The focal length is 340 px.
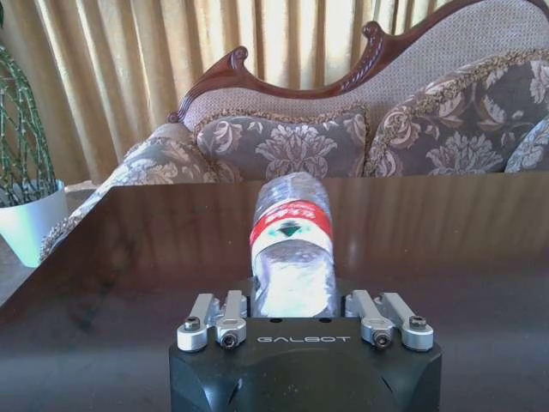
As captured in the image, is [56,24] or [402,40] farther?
[56,24]

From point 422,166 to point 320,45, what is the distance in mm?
1024

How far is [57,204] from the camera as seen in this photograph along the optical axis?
158.1cm

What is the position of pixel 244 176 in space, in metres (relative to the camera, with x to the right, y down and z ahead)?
(-0.120, -0.132, 1.316)

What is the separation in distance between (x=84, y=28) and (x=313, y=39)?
1237 mm

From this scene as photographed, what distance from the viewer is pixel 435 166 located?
4.263ft

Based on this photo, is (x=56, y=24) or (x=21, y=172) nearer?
(x=21, y=172)

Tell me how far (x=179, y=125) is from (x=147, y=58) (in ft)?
2.40

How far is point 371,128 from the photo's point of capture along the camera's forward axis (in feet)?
4.58

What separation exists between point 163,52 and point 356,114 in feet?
4.02

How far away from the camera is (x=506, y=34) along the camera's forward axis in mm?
1353

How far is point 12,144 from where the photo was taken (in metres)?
1.45

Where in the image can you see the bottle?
(291, 245)

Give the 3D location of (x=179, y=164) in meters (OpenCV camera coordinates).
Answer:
(-0.331, -0.158, 1.164)

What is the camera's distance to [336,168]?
1348 millimetres

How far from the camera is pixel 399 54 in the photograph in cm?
144.5

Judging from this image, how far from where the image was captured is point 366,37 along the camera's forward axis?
1425mm
